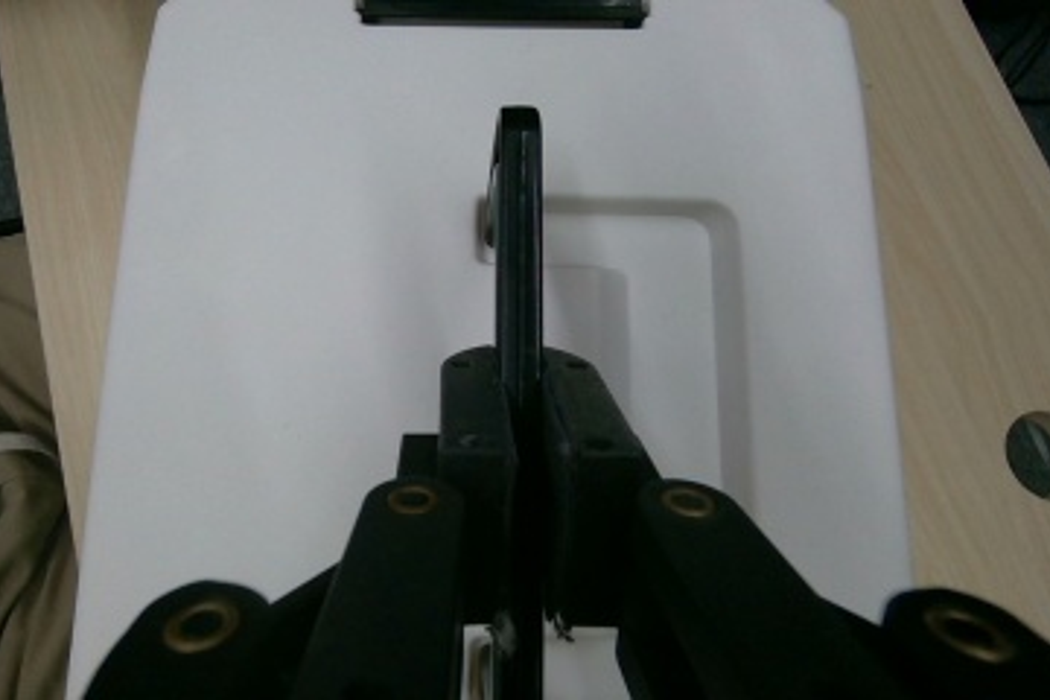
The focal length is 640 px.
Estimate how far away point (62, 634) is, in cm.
38.3
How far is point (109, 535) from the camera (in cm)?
11.4
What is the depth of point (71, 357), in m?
0.34
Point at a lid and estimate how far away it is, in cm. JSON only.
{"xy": [298, 293], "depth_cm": 12.5}
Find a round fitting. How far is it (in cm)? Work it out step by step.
Position in the image: (1036, 450)
Edges: (1035, 412), (1035, 494)
Apparent size = 494 - 412 = 82 px
True size ~ 4.6 cm
Depth = focal length * true size / apparent size = 640 * 4.6 / 82 = 35.9 cm
